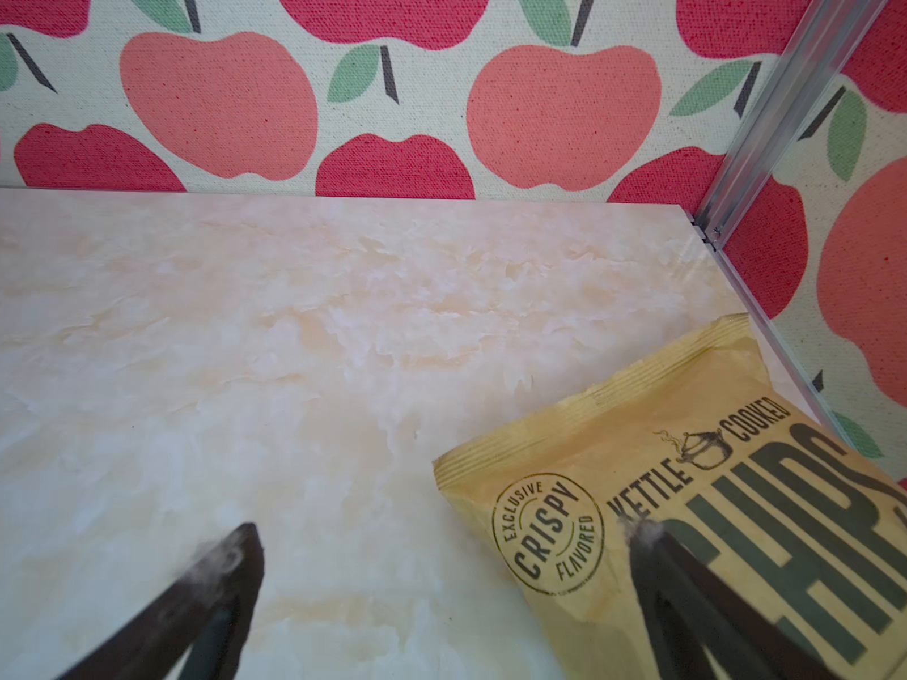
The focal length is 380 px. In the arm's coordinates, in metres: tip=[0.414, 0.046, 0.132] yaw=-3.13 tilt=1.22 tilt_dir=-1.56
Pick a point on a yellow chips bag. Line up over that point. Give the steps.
Yellow chips bag: pixel (720, 500)
Where the gripper would land: (431, 631)
Offset right in the image ≈ 0.121 m
Offset up in the image ≈ 0.037 m
Image right, in the arm's axes = (cos(yaw), sin(yaw)) = (cos(-3.13), sin(-3.13)) = (-1.000, -0.012)
Image up, in the arm's axes = (-sin(yaw), cos(yaw)) = (0.012, -1.000)
Move = offset right × image right + offset up × image up = 0.121 × (-1.000, -0.012) + 0.037 × (0.012, -1.000) = (-0.121, -0.038) m
New position = tip + move = (0.414, 0.046) + (-0.121, -0.038) = (0.293, 0.008) m
Distance to move = √((-0.121)² + (-0.038)²) = 0.127 m
Lined up before the move (within 0.02 m)? 0.127 ≥ 0.02, so no
